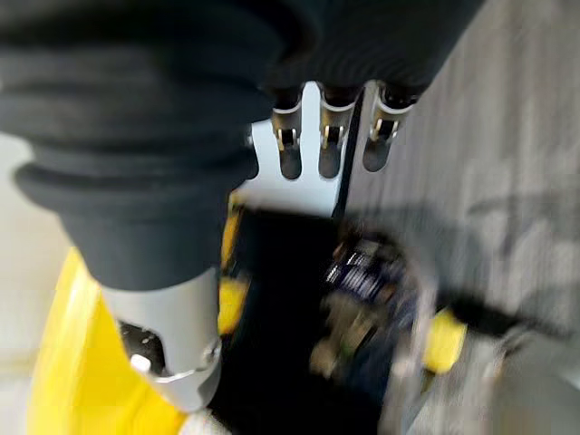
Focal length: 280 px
Q1. How far is the point at column 562, row 322 from where the picture was taken?
A: 17.7 inches
B: 28.0 inches
A1. A

Q2. How far is the point at column 447, row 46 from where the picture was taken?
A: 3.0 inches
B: 1.6 inches
A2. A

Q3. How far is the point at column 540, row 298 from where the picture was taken?
A: 18.7 inches
B: 34.7 inches
C: 119.2 inches
D: 64.3 inches
A3. A

Q4. How far is the point at column 26, row 128 from where the picture was taken?
A: 1.2 inches
B: 1.7 inches
C: 3.7 inches
D: 2.6 inches
A4. B

Q5. How far is the point at column 553, row 237 from where the picture was taken?
A: 57.8 inches
B: 18.9 inches
C: 27.5 inches
D: 39.9 inches
A5. B

Q6. How far is the point at column 545, row 294 from where the picture was taken?
A: 67.2 inches
B: 28.5 inches
C: 43.8 inches
D: 18.6 inches
A6. D

